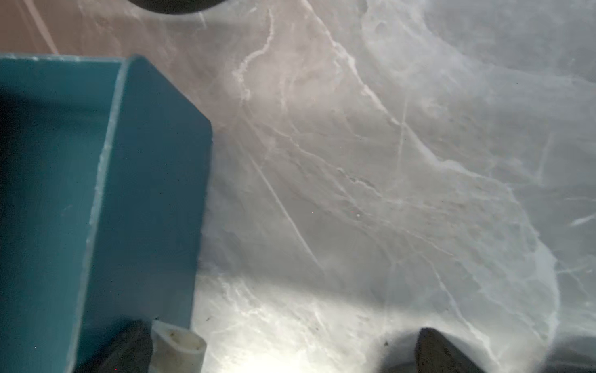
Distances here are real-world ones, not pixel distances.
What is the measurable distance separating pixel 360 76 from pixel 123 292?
141mm

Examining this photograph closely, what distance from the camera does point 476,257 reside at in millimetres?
139

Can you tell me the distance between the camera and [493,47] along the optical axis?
0.147 metres

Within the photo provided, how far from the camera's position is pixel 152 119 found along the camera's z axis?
0.099 m

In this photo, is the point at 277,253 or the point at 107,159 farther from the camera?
the point at 277,253

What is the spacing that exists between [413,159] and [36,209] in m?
0.212

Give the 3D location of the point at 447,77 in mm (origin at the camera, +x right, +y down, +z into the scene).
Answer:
(77, -53, 147)

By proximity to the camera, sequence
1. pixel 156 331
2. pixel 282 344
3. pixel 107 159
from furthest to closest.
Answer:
pixel 282 344 > pixel 156 331 > pixel 107 159

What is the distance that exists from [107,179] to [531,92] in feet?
0.631

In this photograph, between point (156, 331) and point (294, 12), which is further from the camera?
point (294, 12)

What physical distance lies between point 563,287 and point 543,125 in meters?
0.074

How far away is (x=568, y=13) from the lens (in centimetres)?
14.7

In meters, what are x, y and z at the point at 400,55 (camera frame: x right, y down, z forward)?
(0.054, -0.065, 0.148)

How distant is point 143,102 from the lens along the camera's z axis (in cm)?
9.4

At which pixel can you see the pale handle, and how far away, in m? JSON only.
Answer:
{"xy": [177, 350], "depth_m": 0.098}

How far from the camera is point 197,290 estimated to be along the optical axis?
0.466ft

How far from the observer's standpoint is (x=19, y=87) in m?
0.125

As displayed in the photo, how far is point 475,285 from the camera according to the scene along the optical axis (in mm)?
138
